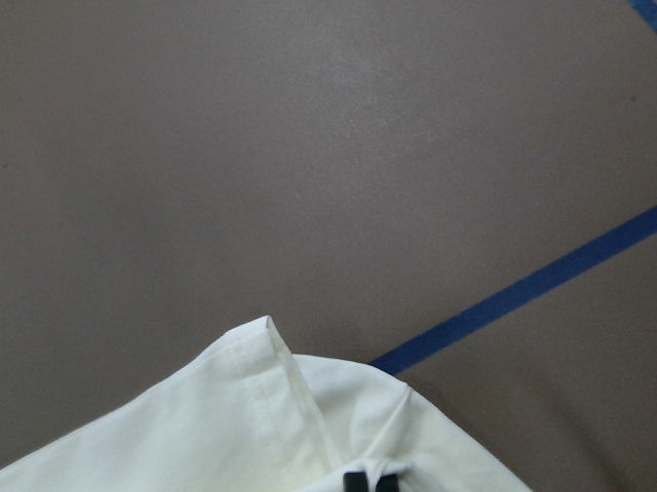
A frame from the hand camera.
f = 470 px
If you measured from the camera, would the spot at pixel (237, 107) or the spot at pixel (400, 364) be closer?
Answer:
spot at pixel (400, 364)
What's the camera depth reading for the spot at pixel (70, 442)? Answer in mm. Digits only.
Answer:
213
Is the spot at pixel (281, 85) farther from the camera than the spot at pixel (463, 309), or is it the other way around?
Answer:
spot at pixel (281, 85)
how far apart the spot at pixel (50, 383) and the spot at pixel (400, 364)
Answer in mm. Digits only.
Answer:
166
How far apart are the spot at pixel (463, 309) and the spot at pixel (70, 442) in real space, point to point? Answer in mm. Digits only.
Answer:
186
